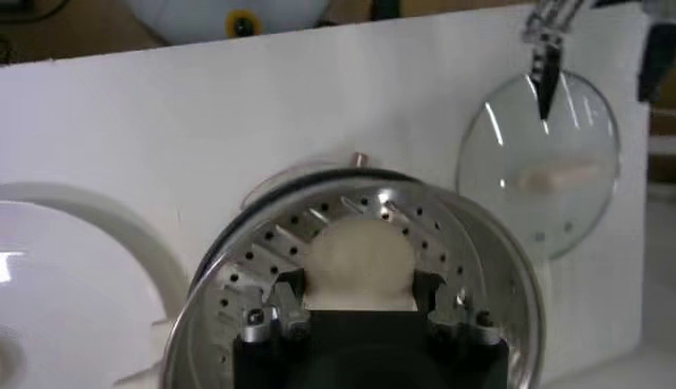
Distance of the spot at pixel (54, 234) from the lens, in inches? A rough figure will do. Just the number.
14
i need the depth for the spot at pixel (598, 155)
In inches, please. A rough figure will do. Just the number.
21
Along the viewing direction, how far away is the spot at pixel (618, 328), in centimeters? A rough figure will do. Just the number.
62
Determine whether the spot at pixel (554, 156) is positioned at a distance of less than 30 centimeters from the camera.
No
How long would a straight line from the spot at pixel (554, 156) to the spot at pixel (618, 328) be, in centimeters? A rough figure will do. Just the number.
36
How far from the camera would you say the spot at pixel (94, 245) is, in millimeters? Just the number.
373
